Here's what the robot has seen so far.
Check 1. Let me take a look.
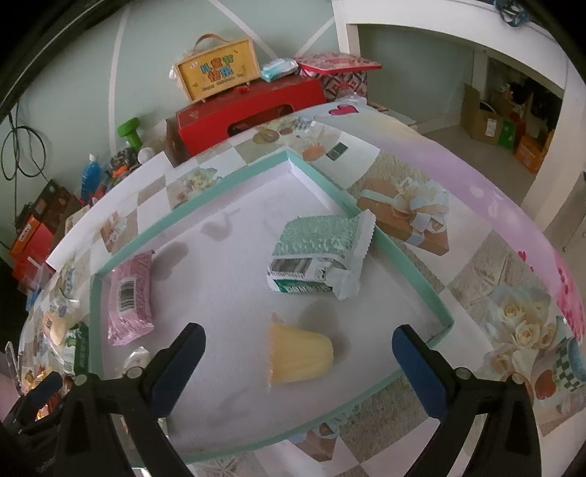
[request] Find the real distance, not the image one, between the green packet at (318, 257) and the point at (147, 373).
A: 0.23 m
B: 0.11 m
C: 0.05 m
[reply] B: 0.11 m
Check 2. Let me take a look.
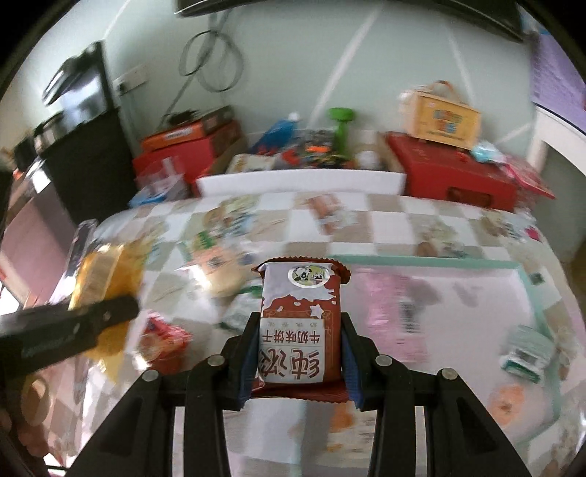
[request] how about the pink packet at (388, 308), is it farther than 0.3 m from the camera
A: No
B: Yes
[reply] A: No
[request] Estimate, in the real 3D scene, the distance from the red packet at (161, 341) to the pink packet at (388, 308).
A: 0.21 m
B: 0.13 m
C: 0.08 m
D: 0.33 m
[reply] A: 0.21 m
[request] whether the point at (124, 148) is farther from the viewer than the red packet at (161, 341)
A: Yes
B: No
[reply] A: Yes
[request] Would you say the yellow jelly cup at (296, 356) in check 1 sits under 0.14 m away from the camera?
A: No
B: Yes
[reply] B: Yes
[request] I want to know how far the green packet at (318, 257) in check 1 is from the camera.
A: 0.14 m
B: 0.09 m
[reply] A: 0.14 m
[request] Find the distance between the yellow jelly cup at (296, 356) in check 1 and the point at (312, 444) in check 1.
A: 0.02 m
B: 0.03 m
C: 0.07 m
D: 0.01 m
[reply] C: 0.07 m
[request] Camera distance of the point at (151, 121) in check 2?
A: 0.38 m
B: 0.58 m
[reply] B: 0.58 m
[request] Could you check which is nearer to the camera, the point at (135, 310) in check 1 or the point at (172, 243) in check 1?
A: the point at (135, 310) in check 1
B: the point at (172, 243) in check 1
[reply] A: the point at (135, 310) in check 1
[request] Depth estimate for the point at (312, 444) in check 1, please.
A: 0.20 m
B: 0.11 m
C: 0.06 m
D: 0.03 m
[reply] B: 0.11 m
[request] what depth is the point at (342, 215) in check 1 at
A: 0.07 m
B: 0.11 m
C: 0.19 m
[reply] C: 0.19 m
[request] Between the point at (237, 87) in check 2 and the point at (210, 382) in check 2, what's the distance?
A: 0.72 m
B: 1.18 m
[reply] A: 0.72 m
